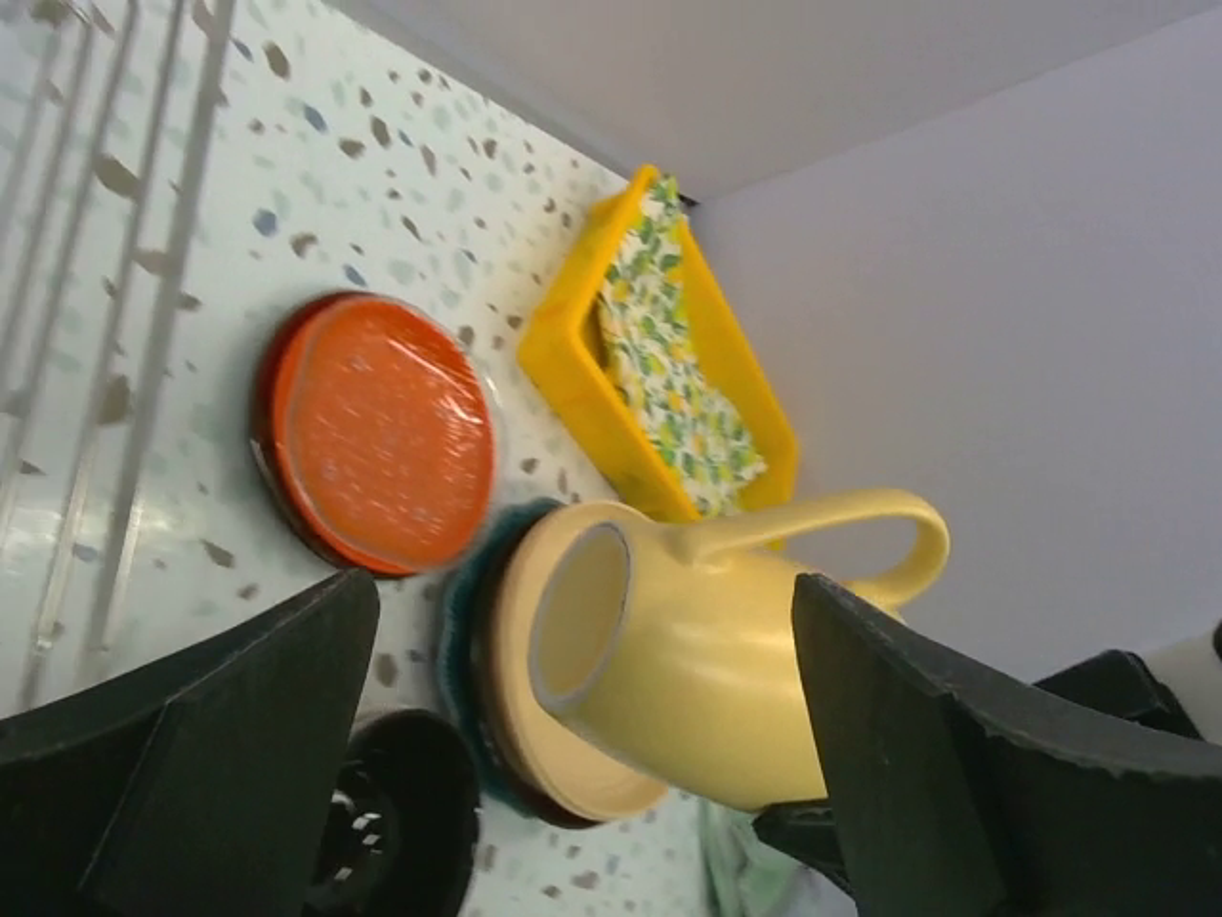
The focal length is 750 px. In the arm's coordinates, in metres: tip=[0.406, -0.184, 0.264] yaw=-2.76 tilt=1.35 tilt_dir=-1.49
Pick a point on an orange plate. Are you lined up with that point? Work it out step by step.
Orange plate: pixel (384, 449)
Where the gripper would land if it went straight down: (85, 660)
Offset right in the image: about 0.114 m
Offset up in the image: about 0.120 m
Image right, in the arm's axes = (cos(yaw), sin(yaw)) = (cos(-2.76), sin(-2.76)) = (-0.928, -0.372)
Image up, in the arm's axes = (-sin(yaw), cos(yaw)) = (0.372, -0.928)
Move = offset right * image right + offset up * image up = 0.114 * (-0.928, -0.372) + 0.120 * (0.372, -0.928) = (-0.061, -0.154) m
Target = tip + move = (0.406, -0.184) + (-0.061, -0.154) = (0.345, -0.338) m
Length of the move = sqrt((-0.061)^2 + (-0.154)^2) = 0.166 m
Lined up (within 0.02 m)? 0.166 >= 0.02, so no
